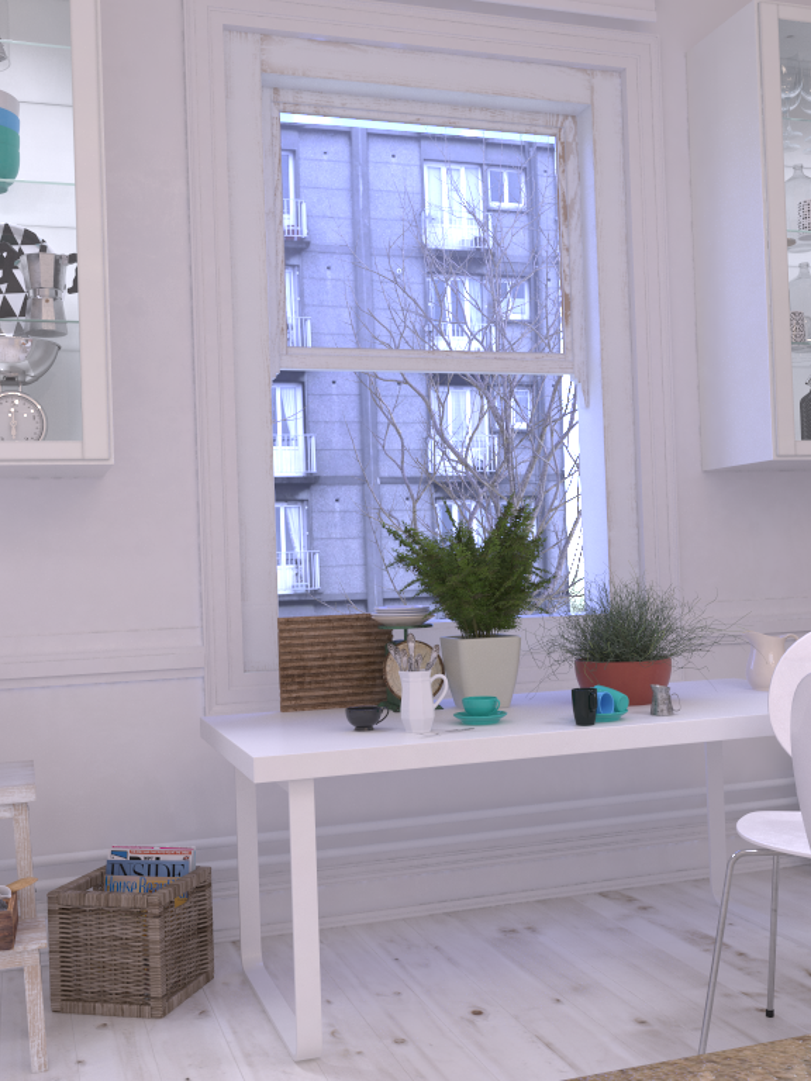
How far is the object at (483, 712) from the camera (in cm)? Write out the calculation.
Opposite edges: (454, 715), (505, 714)
Physical size ~ 11.4 cm
Apparent size = sqrt((505 - 454)**2 + (715 - 714)**2) = 51 px
Focal length ~ 1250 px
Distance from the camera = focal length * physical size / apparent size = 1250 * 11.4 / 51 = 279.4 cm
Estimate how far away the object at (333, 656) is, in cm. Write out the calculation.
Opposite edges: (278, 658), (386, 657)
Physical size ~ 27.5 cm
Apparent size = sqrt((386 - 278)**2 + (658 - 657)**2) = 108 px
Distance from the camera = focal length * physical size / apparent size = 1250 * 27.5 / 108 = 318.3 cm
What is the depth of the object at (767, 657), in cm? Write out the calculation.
Opposite edges: (766, 633), (766, 690)
Physical size ~ 14.9 cm
Apparent size = 690 - 633 = 57 px
Distance from the camera = focal length * physical size / apparent size = 1250 * 14.9 / 57 = 326.8 cm
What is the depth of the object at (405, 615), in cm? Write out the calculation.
Opposite edges: (371, 616), (433, 614)
Physical size ~ 15.4 cm
Apparent size = sqrt((433 - 371)**2 + (616 - 614)**2) = 62 px
Distance from the camera = focal length * physical size / apparent size = 1250 * 15.4 / 62 = 310.5 cm
